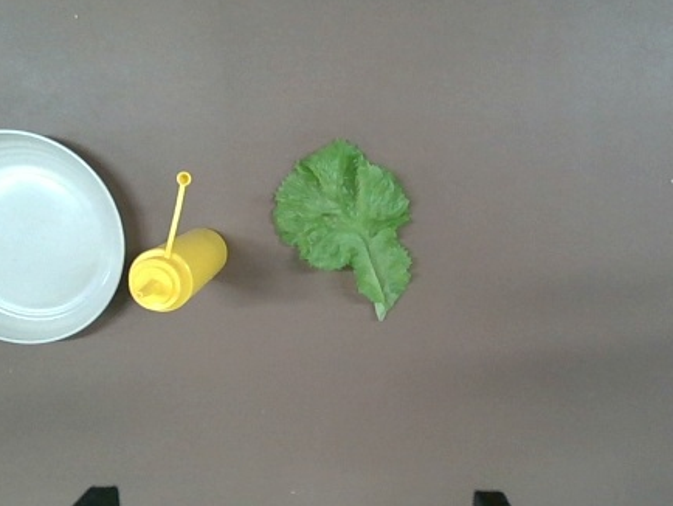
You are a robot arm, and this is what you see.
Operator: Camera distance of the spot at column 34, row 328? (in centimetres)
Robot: 58.0 cm or so.
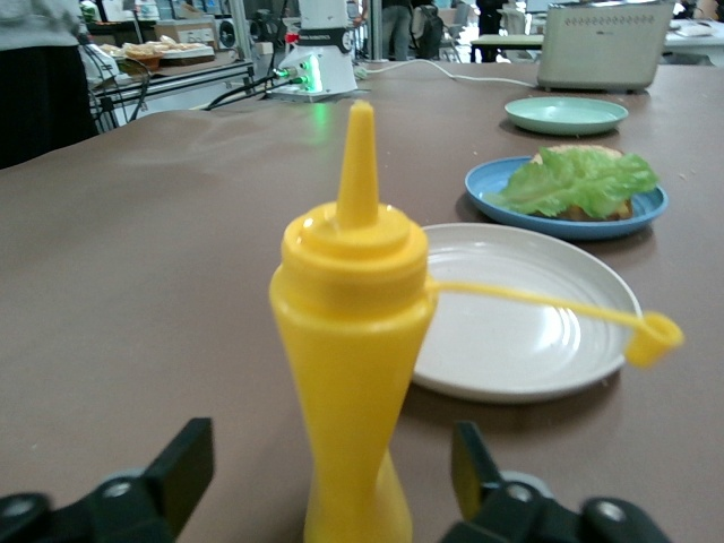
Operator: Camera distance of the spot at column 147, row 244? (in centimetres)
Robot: 43.5 cm or so.
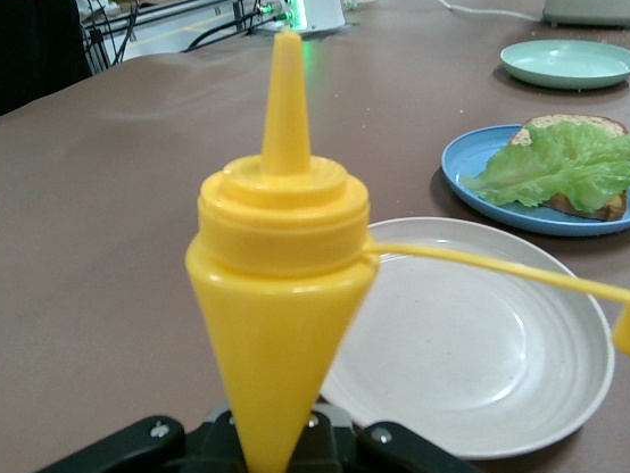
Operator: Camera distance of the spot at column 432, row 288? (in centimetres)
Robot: 32.8 cm or so.
